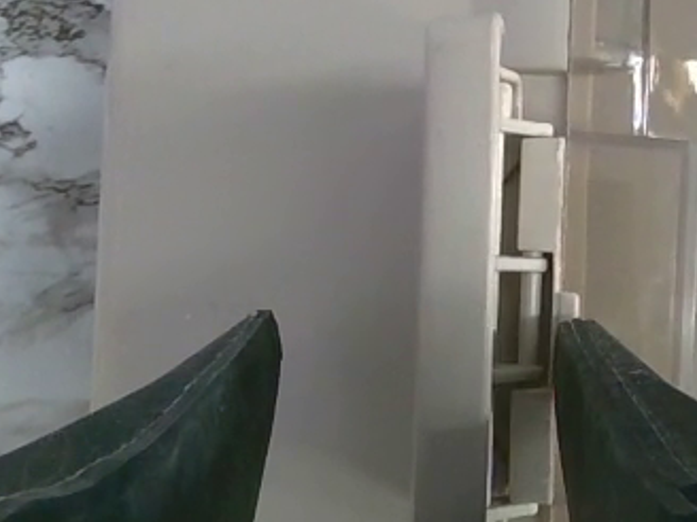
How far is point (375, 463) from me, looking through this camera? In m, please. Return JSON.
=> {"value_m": 0.165}
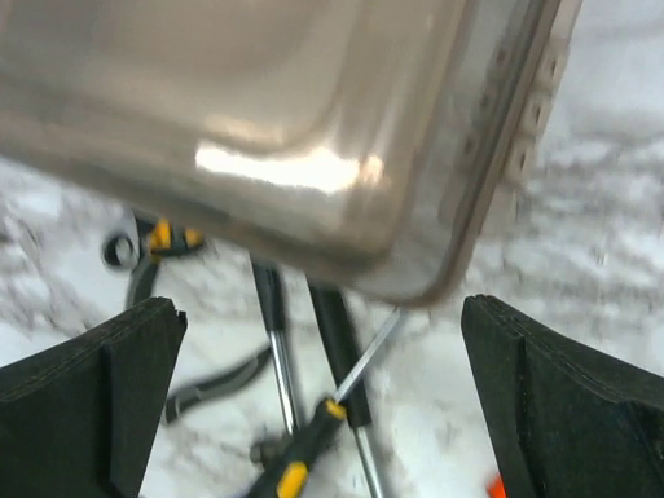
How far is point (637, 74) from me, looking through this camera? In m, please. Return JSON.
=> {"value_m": 0.289}
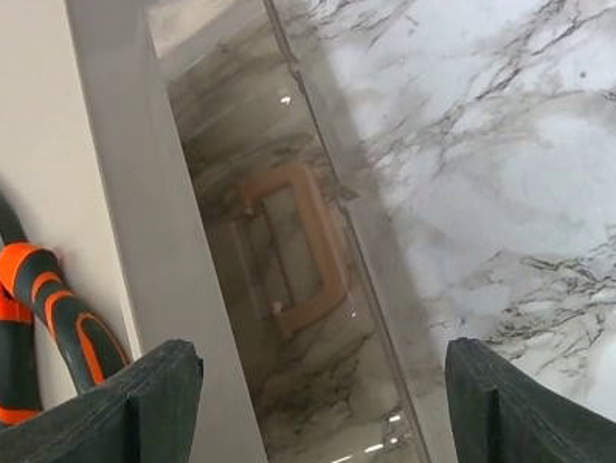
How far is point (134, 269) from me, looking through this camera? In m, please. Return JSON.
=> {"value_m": 0.173}
